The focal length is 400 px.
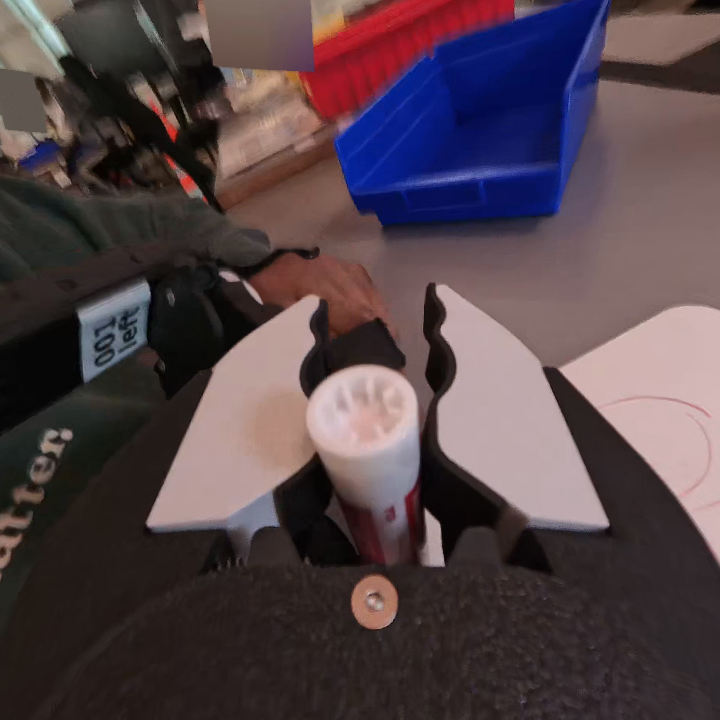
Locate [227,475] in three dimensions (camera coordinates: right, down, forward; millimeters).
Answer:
(-23, 20, 73)

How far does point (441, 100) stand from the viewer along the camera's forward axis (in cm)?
51.8

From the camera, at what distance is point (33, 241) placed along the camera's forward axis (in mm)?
320

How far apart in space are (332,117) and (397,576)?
0.825 meters

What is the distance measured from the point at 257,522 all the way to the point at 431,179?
0.352m

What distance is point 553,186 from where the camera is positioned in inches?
11.94

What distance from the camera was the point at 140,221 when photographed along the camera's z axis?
0.376m

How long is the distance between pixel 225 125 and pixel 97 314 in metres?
1.185

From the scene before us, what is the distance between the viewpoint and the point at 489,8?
0.637 m

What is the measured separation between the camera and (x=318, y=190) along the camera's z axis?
0.585m

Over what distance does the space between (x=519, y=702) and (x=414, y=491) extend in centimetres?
4.3

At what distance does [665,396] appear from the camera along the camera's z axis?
205 millimetres

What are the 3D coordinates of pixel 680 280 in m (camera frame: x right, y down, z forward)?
(0.207, -0.051, 0.245)

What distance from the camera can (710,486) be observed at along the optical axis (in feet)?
0.573

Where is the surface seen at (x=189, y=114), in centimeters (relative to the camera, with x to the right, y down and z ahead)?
(-137.1, -198.1, 308.9)

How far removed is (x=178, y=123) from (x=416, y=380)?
4103 mm

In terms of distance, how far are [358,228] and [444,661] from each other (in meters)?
0.452

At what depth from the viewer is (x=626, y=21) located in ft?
1.933
